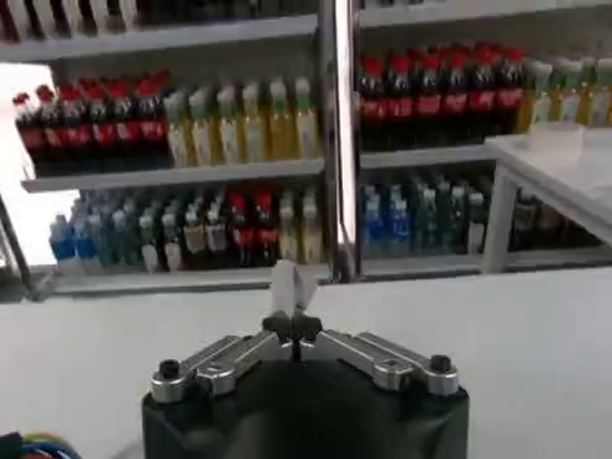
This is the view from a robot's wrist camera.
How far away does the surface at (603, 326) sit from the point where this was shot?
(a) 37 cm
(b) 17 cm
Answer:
a
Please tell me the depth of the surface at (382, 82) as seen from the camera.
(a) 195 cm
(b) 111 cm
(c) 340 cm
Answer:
b
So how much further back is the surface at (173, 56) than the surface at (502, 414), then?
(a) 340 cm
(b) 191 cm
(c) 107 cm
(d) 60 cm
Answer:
c
